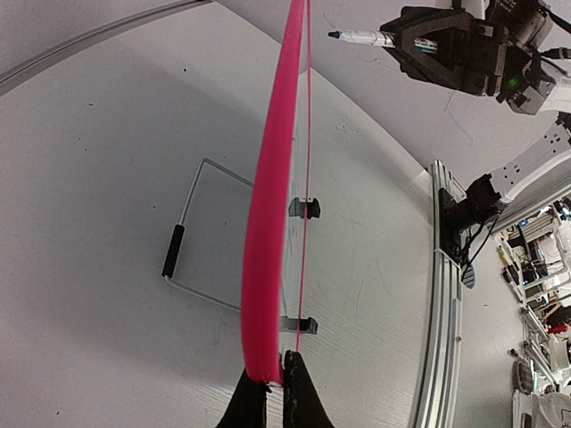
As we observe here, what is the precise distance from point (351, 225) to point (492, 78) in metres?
0.303

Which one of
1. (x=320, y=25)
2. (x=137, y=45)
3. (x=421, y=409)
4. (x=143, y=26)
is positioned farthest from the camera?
(x=320, y=25)

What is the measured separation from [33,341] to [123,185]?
181 millimetres

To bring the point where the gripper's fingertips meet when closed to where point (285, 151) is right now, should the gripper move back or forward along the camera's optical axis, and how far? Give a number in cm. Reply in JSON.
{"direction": "back", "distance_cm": 3.5}

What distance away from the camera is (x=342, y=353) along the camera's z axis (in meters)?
0.337

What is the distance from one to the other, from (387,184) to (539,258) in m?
2.746

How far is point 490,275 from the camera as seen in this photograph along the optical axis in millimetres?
660

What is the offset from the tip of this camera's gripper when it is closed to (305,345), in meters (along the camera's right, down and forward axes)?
(0.031, 0.103, 0.225)

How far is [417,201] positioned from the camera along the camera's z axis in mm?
614

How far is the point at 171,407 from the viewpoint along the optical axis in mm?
219

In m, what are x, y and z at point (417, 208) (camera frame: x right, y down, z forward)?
(0.297, -0.002, 0.600)

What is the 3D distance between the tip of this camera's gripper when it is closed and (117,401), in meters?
0.206

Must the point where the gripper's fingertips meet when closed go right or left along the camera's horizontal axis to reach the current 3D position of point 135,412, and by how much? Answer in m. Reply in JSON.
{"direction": "left", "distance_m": 0.123}

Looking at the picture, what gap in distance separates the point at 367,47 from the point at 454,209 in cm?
41.2

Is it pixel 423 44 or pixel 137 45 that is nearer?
pixel 423 44

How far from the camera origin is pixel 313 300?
1.166 ft

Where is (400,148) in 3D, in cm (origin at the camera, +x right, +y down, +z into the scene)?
(29.7, -14.7, 69.0)

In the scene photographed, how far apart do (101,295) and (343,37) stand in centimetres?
27.7

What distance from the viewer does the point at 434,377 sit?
1.268 ft

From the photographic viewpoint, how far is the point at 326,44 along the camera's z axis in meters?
0.620

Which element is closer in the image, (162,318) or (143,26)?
(162,318)

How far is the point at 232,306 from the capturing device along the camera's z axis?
0.975 ft

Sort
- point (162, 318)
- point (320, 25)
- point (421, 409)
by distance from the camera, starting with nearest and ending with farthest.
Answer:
1. point (162, 318)
2. point (421, 409)
3. point (320, 25)

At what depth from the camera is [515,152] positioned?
63.3 cm

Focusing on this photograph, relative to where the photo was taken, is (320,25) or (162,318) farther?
(320,25)

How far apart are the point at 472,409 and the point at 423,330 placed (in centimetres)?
22.0

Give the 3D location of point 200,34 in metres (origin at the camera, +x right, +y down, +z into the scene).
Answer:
(-0.147, -0.330, 0.497)
